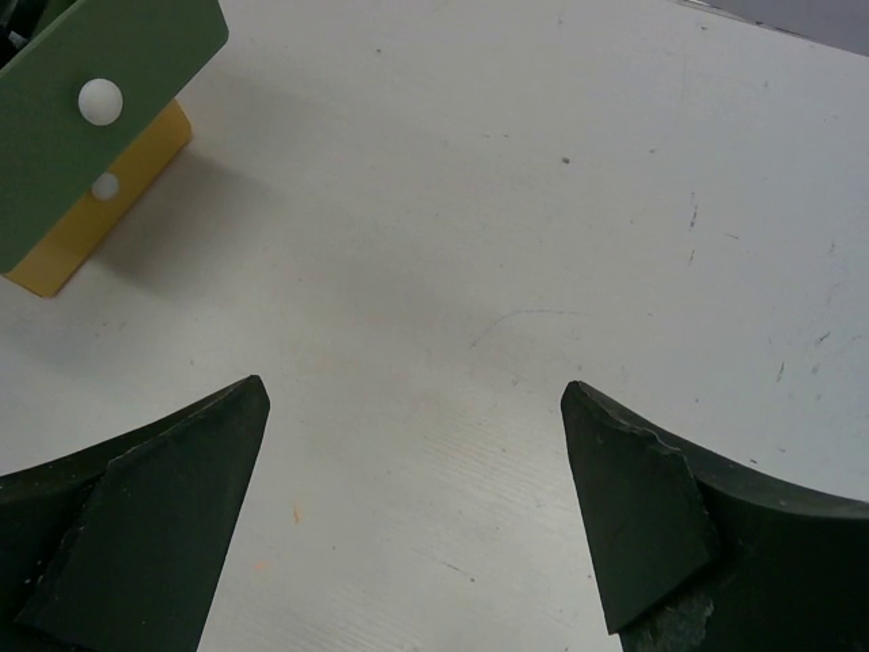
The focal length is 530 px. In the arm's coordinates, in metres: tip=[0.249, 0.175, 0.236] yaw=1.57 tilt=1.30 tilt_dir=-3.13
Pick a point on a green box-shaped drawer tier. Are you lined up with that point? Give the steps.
Green box-shaped drawer tier: pixel (145, 46)
Spot straight below the gripper: (441, 492)
Offset right in the image ≈ -0.140 m
Offset up in the image ≈ 0.189 m
Image right, in the arm's axes = (cos(yaw), sin(yaw)) = (cos(1.57), sin(1.57)) = (0.001, 1.000)
Image up, in the arm's axes = (-sin(yaw), cos(yaw)) = (-1.000, 0.001)
Move = offset right × image right + offset up × image up = -0.140 × (0.001, 1.000) + 0.189 × (-1.000, 0.001) = (-0.189, -0.140) m
New position = tip + move = (0.249, 0.175) + (-0.189, -0.140) = (0.060, 0.035) m
Length of the move = √((-0.189)² + (-0.140)²) = 0.235 m
Lined up (within 0.02 m)? 0.235 ≥ 0.02, so no
